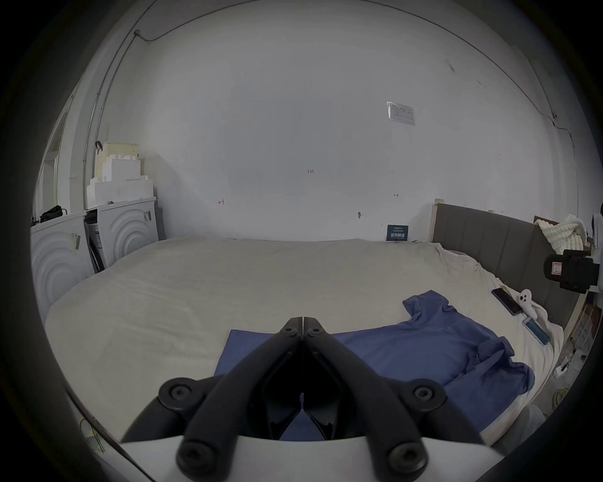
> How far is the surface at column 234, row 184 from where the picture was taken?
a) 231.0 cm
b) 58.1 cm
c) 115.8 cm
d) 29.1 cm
c
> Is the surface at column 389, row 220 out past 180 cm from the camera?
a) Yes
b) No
b
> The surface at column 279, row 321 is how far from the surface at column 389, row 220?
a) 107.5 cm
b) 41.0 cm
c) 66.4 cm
a
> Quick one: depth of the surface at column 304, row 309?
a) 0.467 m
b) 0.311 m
a
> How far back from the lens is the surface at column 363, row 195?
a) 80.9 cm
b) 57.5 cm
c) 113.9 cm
c
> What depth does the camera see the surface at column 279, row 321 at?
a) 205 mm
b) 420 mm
b
